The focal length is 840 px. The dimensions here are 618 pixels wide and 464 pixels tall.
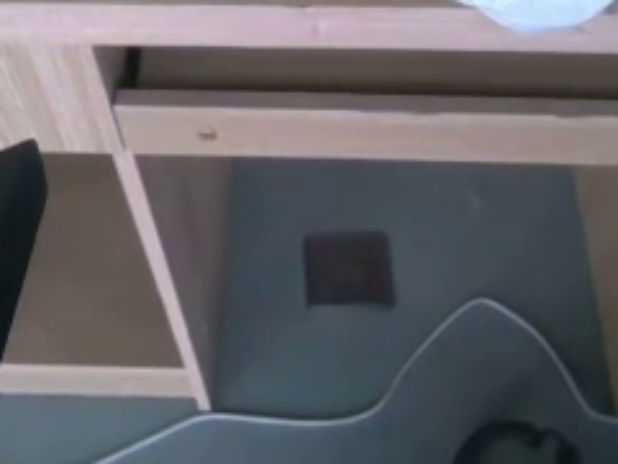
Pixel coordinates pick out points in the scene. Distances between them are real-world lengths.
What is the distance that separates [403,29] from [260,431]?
0.70 metres

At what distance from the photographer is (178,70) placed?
20.64 inches

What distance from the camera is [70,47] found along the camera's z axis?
466 mm

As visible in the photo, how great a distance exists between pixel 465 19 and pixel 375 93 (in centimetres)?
12.2

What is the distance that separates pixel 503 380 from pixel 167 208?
0.55 m

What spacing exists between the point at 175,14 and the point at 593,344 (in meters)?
0.84

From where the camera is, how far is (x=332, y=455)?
40.02 inches

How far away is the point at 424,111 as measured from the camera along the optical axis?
1.720 ft

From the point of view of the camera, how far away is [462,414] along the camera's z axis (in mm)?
1045

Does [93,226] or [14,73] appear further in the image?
[93,226]

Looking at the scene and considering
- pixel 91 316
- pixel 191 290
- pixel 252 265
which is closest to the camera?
pixel 191 290

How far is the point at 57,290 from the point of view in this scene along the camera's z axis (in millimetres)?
993

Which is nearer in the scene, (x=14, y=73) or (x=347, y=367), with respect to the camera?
(x=14, y=73)

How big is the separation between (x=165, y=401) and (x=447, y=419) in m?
0.35

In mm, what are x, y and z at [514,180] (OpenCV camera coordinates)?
(295, -73, 1217)

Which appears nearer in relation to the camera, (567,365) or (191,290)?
(191,290)

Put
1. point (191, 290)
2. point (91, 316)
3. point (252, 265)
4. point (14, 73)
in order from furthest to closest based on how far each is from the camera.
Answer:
point (252, 265), point (91, 316), point (191, 290), point (14, 73)

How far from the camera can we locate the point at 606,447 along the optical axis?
1.03 m

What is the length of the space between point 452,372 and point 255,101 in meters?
0.64

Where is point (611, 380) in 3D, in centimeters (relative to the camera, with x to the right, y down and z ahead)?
(37.4, 18.4, 105.9)

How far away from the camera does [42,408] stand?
1031 millimetres

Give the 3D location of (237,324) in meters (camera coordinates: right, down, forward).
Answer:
(-0.093, 0.120, 1.095)

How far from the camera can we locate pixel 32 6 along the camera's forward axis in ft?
1.36
